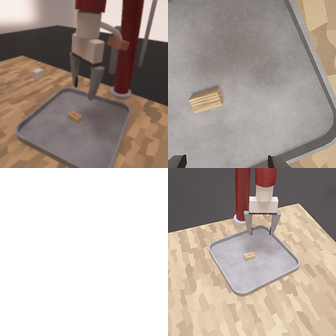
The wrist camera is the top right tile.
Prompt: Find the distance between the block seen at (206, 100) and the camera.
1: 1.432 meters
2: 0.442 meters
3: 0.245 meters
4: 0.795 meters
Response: 3

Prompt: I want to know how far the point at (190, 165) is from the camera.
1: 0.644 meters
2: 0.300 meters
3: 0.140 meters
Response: 2

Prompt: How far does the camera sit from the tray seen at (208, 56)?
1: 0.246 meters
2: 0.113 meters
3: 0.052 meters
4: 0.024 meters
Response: 1

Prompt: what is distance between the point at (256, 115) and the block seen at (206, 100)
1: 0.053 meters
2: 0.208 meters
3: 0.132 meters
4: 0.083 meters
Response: 4

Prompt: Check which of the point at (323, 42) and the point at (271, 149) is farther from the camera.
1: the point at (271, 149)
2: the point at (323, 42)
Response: 1

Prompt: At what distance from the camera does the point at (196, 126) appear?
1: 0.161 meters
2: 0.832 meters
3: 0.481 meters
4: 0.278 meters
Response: 4

